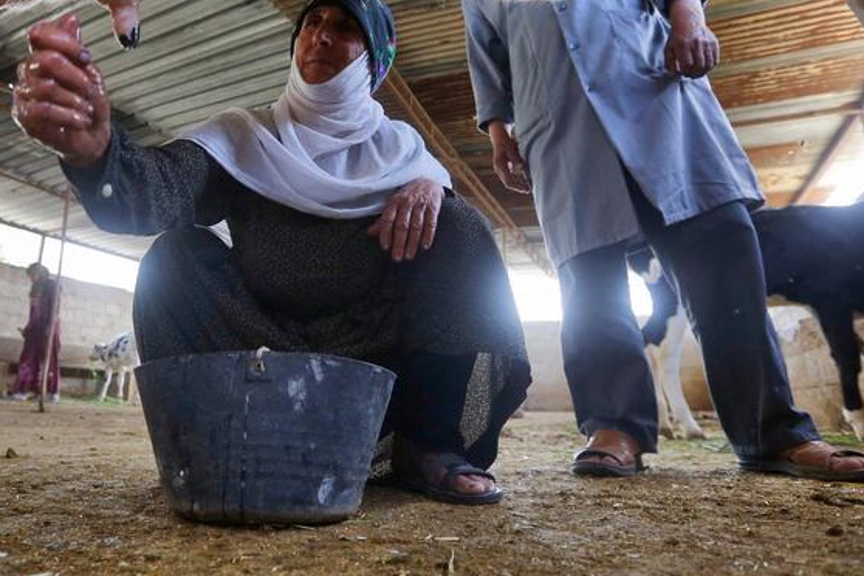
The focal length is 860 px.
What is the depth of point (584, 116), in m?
2.195
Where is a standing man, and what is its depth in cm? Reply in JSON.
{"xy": [649, 185], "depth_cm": 202.9}
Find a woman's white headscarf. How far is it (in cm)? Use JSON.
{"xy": [319, 146], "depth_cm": 188.8}
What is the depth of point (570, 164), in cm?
220.3
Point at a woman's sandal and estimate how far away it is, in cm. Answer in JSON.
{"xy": [445, 480], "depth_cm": 155.2}
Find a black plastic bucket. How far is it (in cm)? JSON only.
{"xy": [264, 432], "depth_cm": 129.2}
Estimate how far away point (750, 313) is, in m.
1.956
